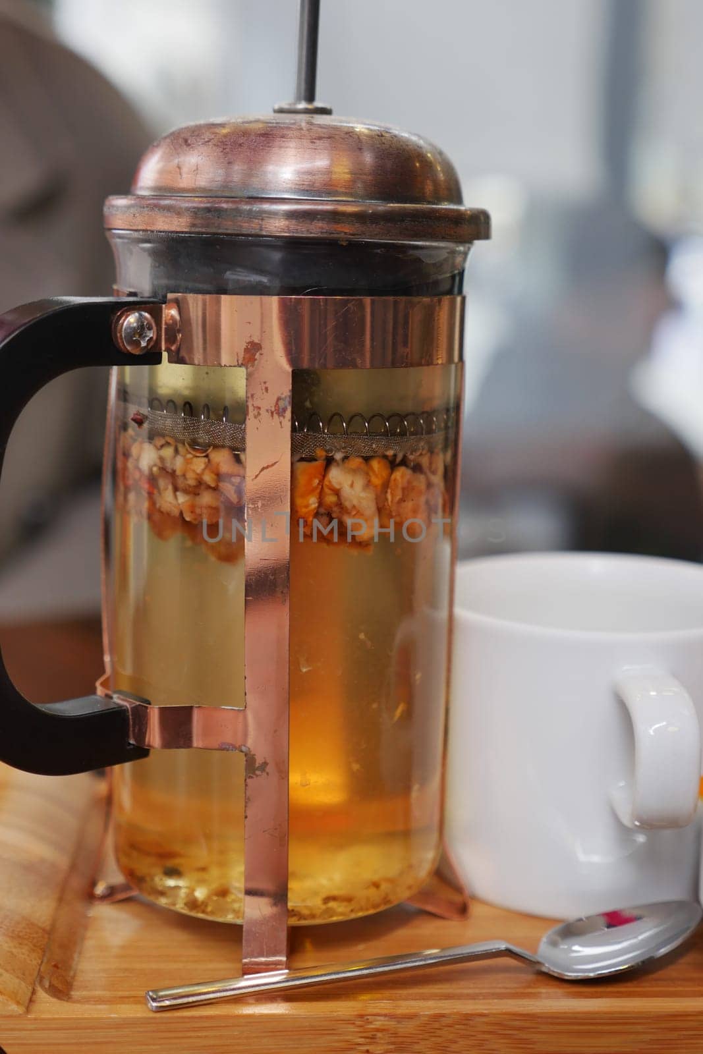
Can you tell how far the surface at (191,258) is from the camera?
408 mm.
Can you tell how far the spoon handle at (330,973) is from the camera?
416 mm.
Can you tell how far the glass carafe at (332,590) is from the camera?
425 mm.
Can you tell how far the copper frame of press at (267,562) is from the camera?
410 mm.
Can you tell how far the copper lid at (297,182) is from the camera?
395 mm.
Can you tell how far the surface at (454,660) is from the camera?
475 mm.
